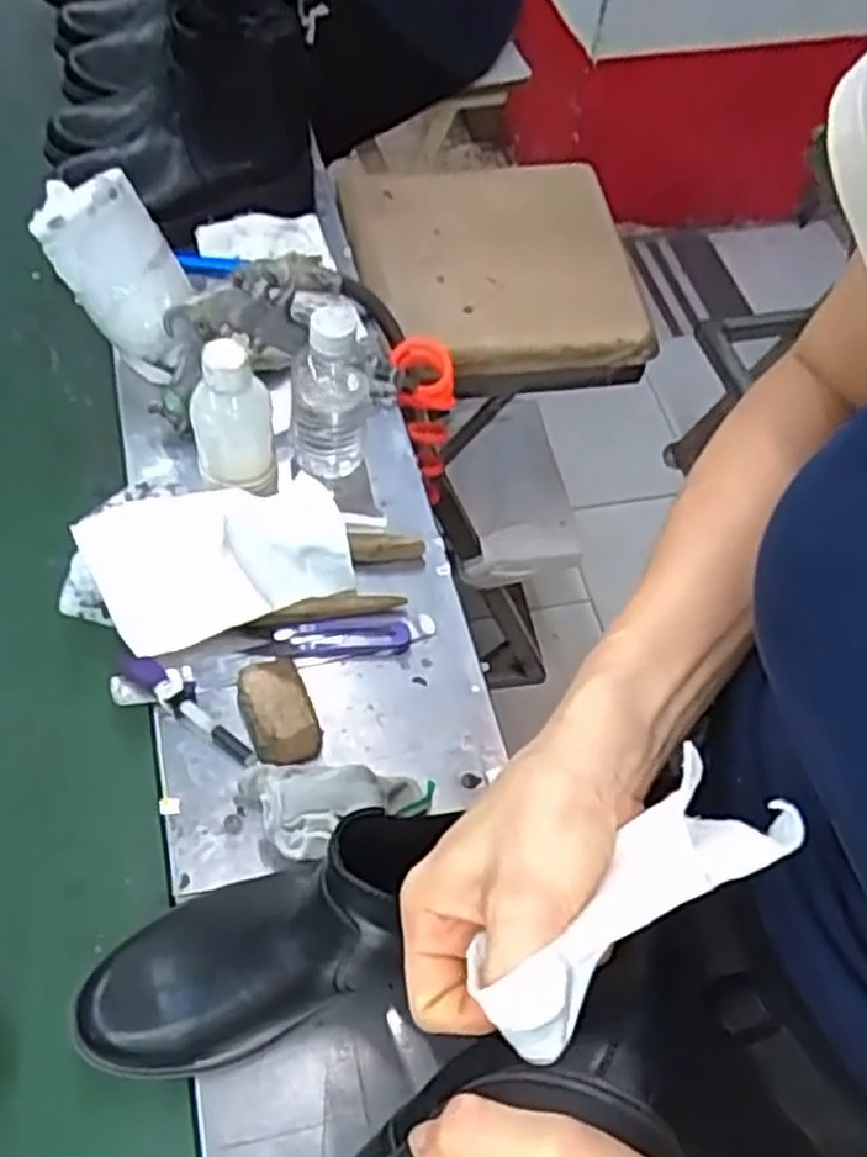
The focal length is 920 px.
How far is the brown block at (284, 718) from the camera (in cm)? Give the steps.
Edge pixels: (262, 660), (296, 764)
Real size ≈ 7.3 cm
Apparent size = √((296 − 262)² + (764 − 660)²) = 109 px
Depth = focal length × real size ÷ apparent size = 920 × 7.3 ÷ 109 = 61.6 cm
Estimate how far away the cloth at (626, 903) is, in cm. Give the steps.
Edge pixels: (507, 1043), (783, 801)
Real size ≈ 11.5 cm
Apparent size = √((783 − 507)² + (1043 − 801)²) = 367 px
Depth = focal length × real size ÷ apparent size = 920 × 11.5 ÷ 367 = 28.8 cm
